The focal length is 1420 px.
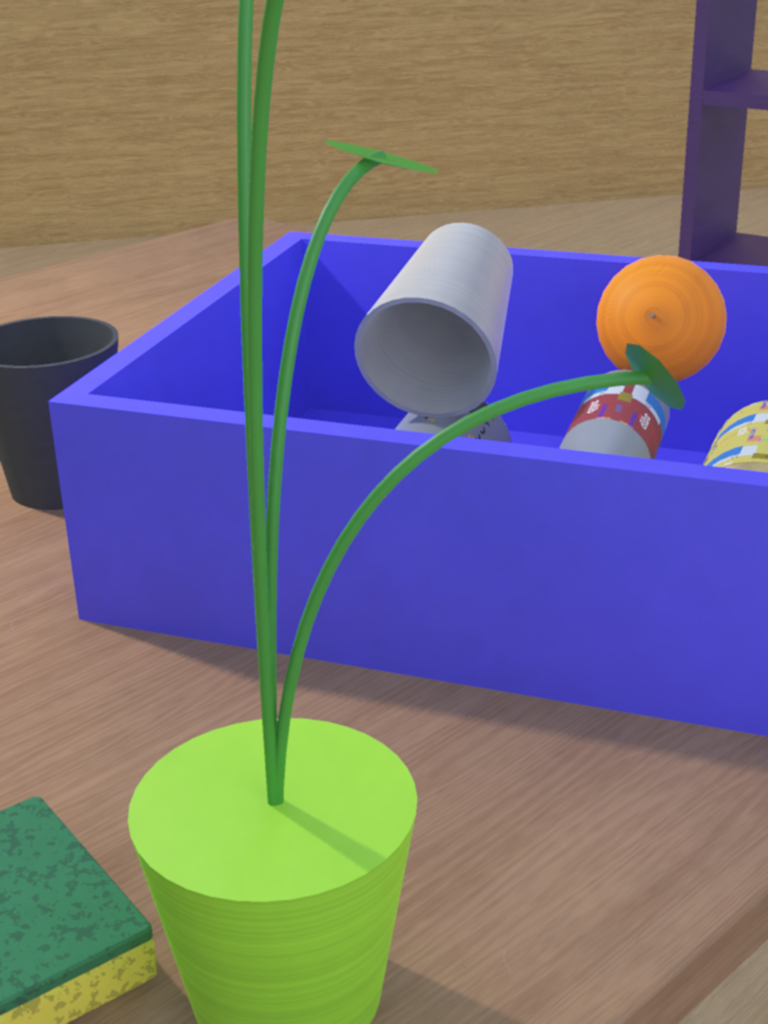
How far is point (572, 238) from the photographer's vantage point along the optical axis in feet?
12.450

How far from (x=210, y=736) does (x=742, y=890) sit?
0.211 m

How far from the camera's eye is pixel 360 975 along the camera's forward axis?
1.493 feet

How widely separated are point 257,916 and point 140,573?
0.303 metres

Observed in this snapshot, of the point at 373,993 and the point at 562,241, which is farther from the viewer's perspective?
the point at 562,241

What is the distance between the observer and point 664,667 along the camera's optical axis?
0.624 m

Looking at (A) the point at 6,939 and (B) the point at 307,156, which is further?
(B) the point at 307,156

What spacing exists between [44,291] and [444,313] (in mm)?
517

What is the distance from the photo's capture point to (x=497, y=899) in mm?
534

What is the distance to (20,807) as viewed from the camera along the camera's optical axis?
55.2cm

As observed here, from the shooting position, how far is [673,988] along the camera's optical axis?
19.76 inches

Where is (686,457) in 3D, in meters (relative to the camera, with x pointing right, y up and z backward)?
(0.187, 0.034, -0.875)

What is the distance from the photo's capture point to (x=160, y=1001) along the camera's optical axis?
49.3 centimetres

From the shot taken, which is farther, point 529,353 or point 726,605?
point 529,353

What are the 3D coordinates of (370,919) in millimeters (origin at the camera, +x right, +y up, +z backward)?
(-4, -127, -442)

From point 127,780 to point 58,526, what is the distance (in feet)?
0.824

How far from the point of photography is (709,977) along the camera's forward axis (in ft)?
1.712

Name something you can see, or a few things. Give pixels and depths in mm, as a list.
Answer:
- cup [432,339]: 805 mm
